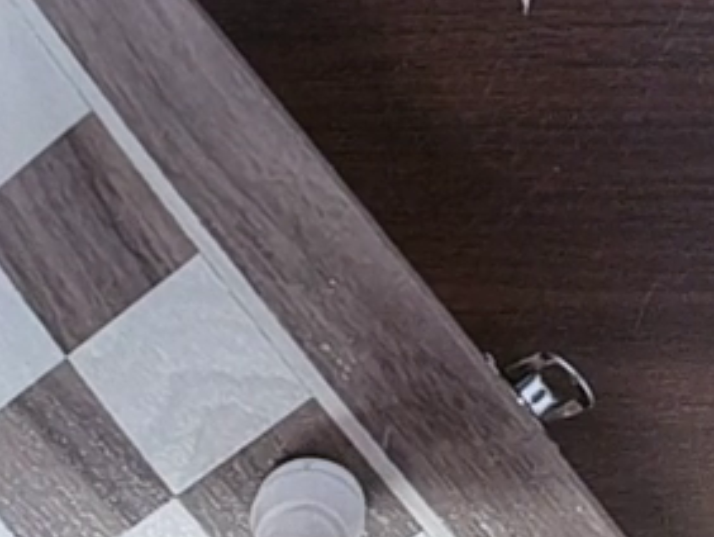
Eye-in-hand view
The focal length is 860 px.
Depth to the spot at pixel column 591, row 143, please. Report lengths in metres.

It's 0.167 m away.

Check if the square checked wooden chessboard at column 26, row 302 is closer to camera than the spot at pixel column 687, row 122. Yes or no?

Yes

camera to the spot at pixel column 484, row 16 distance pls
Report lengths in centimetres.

I'd estimate 16.5 cm.

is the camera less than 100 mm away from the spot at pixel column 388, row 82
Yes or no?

No

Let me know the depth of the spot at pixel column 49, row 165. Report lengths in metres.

0.140 m.

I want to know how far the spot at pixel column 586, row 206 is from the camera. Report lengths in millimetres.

Close to 168 mm.

